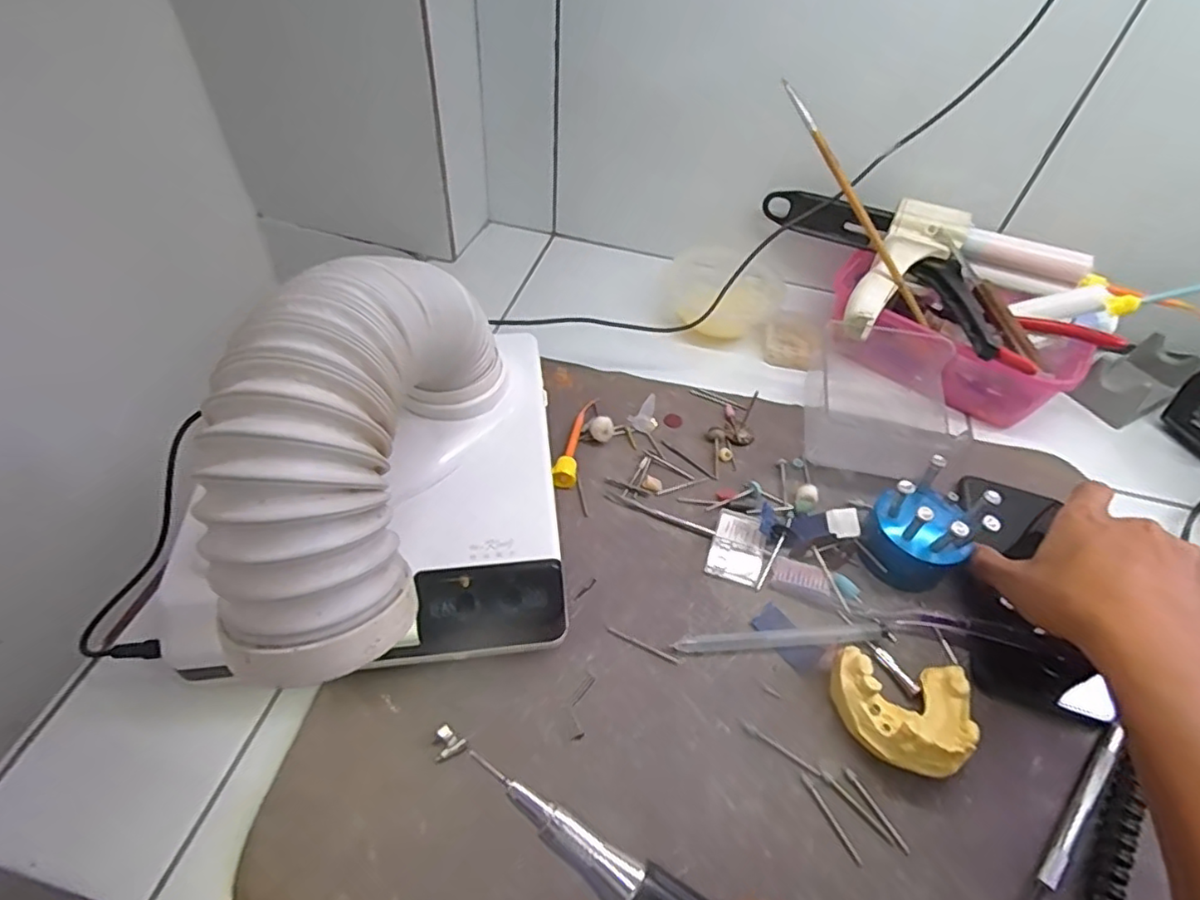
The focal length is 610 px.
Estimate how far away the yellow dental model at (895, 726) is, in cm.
32.1
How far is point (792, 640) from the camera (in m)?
0.36
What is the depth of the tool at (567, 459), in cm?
44.6
